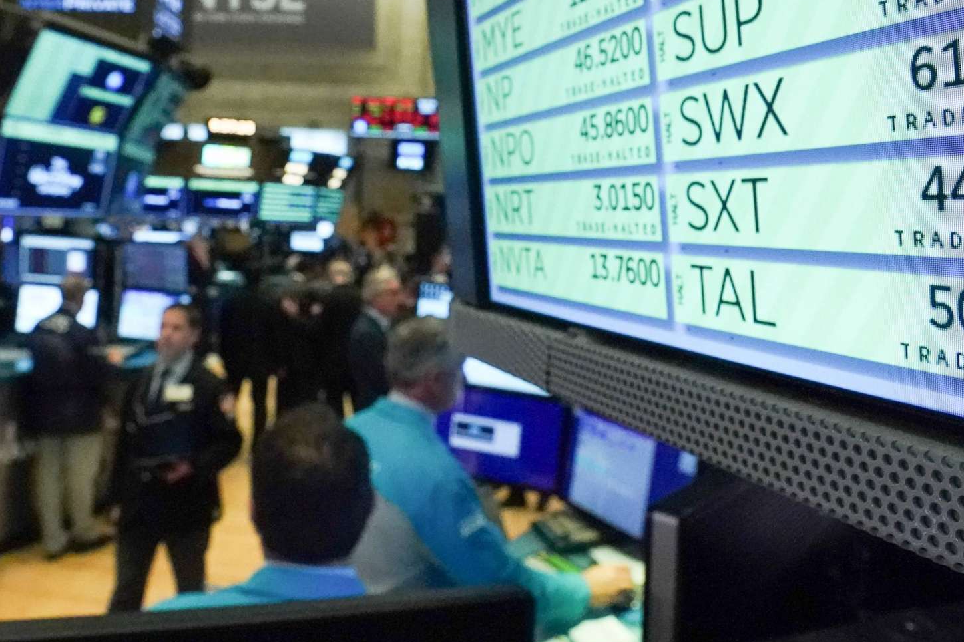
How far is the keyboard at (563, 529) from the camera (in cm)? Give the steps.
Edges: (543, 515), (590, 547)
True size ≈ 20.3 cm
Size in the image = √((590 − 543)² + (547 − 515)²) = 57 px
Focal length ≈ 870 px
Depth = focal length × true size / size in the image = 870 × 20.3 / 57 = 309.8 cm
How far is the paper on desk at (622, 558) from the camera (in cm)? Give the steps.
Edges: (590, 550), (644, 583)
True size ≈ 21.1 cm
Size in the image = √((644 − 590)² + (583 − 550)²) = 63 px
Depth = focal length × true size / size in the image = 870 × 21.1 / 63 = 291.4 cm
